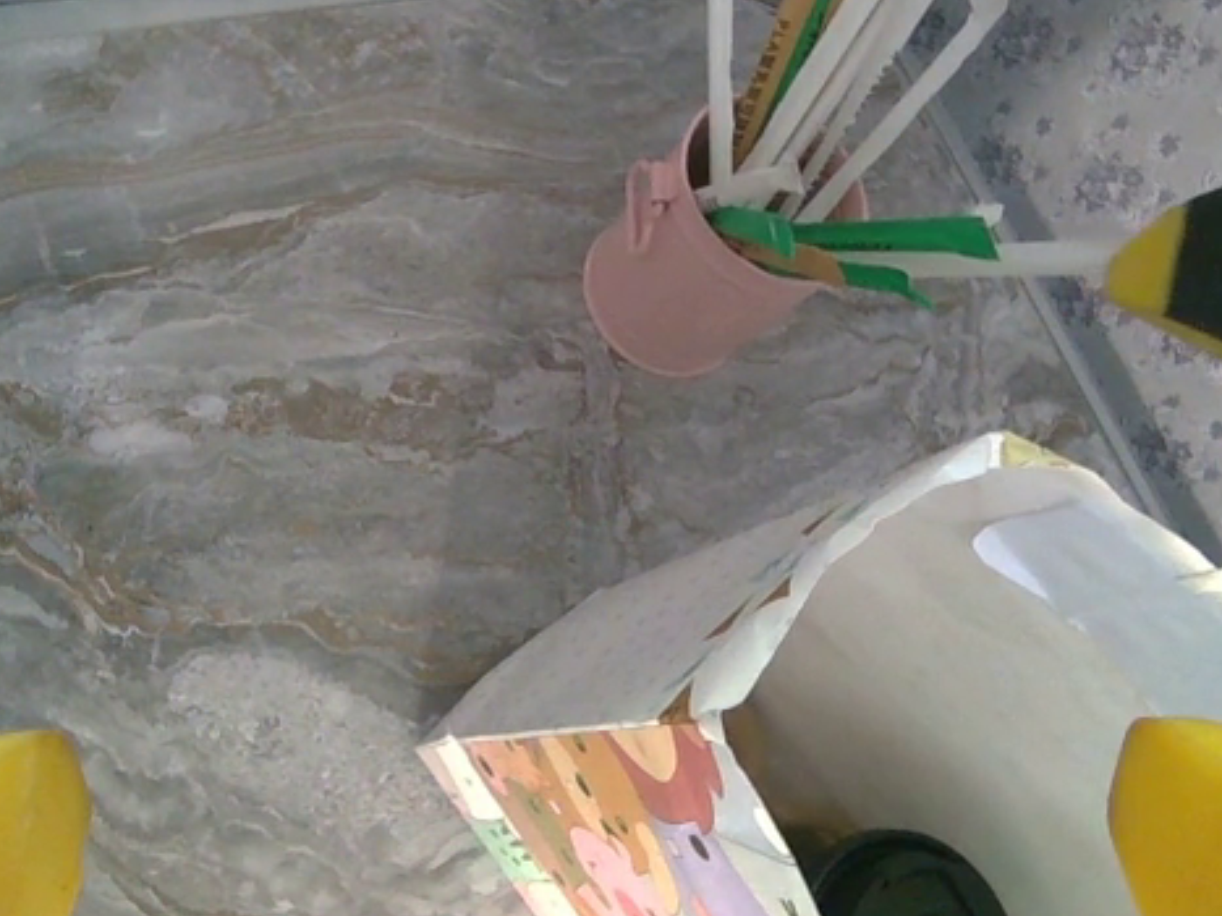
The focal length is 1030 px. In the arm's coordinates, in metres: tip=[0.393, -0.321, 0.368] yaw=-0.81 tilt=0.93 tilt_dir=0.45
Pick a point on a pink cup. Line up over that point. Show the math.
Pink cup: pixel (673, 297)
Where the gripper would land: (247, 837)
Error right in the image ≈ 0.153 m
Error up in the image ≈ 0.227 m
Image right, in the arm's axes = (cos(yaw), sin(yaw)) = (cos(-0.81), sin(-0.81)) = (0.689, -0.724)
Image up, in the arm's axes = (-sin(yaw), cos(yaw)) = (0.724, 0.689)
Move = error right × image right + error up × image up = 0.153 × (0.689, -0.724) + 0.227 × (0.724, 0.689) = (0.270, 0.046) m
Target = tip + move = (0.393, -0.321) + (0.270, 0.046) = (0.663, -0.275) m
Length of the move = √(0.270² + 0.046²) = 0.274 m
Lined up before moving (within 0.02 m)? 0.274 ≥ 0.02, so no
